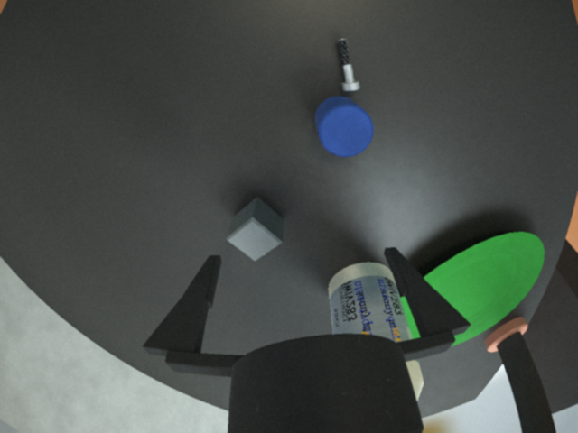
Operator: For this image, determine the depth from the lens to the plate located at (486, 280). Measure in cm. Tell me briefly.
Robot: Looks like 21.6 centimeters.
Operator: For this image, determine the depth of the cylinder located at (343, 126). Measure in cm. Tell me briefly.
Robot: Looks like 11.2 centimeters.
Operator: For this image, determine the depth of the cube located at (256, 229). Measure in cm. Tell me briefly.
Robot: Looks like 15.2 centimeters.
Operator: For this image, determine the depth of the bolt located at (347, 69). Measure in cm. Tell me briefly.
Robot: Looks like 11.4 centimeters.
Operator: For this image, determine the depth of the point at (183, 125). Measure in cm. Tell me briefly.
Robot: Looks like 14.0 centimeters.
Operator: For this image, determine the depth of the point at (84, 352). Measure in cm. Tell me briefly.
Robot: Looks like 34.9 centimeters.
